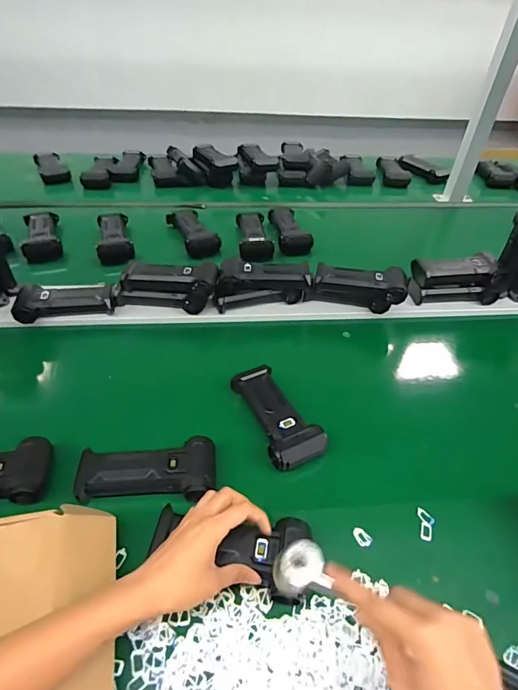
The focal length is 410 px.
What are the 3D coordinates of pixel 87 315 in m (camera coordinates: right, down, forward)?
(-0.298, -0.052, 0.710)

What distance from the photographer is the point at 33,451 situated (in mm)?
472

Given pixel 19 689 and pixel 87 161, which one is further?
pixel 87 161

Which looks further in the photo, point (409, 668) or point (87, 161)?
point (87, 161)

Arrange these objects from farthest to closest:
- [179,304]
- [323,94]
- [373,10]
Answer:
[323,94] → [373,10] → [179,304]

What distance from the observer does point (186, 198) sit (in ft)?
3.68

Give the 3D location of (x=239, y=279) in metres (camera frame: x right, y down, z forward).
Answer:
(-0.033, -0.112, 0.693)

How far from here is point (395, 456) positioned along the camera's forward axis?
61.6 centimetres

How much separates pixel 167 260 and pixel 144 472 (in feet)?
2.09

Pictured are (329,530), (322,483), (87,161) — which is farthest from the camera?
(87,161)

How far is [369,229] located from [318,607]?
3.406ft

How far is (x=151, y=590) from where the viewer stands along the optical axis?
1.060 ft

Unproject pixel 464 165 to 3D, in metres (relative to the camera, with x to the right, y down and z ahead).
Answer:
(0.525, -0.460, 1.038)

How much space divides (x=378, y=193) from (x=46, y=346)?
959 millimetres

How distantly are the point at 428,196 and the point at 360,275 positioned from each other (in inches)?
25.10

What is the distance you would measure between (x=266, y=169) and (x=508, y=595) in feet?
3.46

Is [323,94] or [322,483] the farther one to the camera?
[323,94]

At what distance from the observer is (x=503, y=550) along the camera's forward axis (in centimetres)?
42.7

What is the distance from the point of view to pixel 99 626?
306mm

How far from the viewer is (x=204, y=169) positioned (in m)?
1.11

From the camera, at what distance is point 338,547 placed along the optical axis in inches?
16.70

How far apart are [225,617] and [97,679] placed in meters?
0.11

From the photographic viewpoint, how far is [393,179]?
1.15 m
